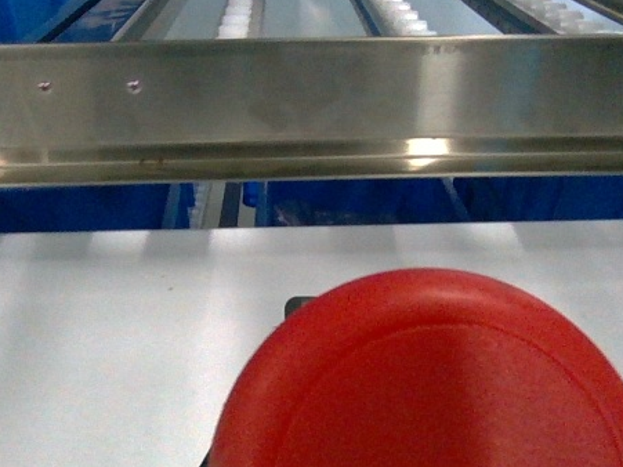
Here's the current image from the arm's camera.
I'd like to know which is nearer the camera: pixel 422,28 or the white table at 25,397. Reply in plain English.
That would be the white table at 25,397.
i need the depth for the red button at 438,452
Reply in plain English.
2.3 in or so.
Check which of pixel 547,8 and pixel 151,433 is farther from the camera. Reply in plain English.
I'd go with pixel 547,8.
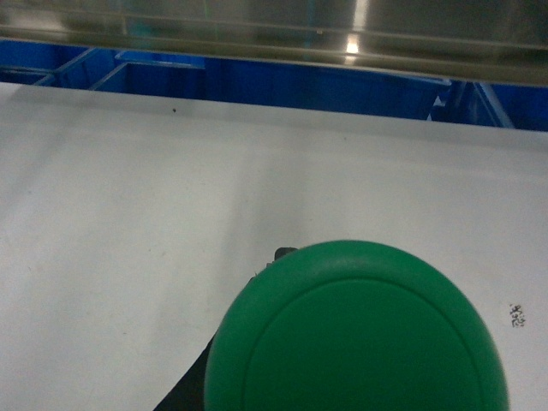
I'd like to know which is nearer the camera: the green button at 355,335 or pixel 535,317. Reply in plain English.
That would be the green button at 355,335.
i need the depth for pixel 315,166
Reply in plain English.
14.5 in or so.
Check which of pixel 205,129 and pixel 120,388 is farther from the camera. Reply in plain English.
I'd go with pixel 205,129.
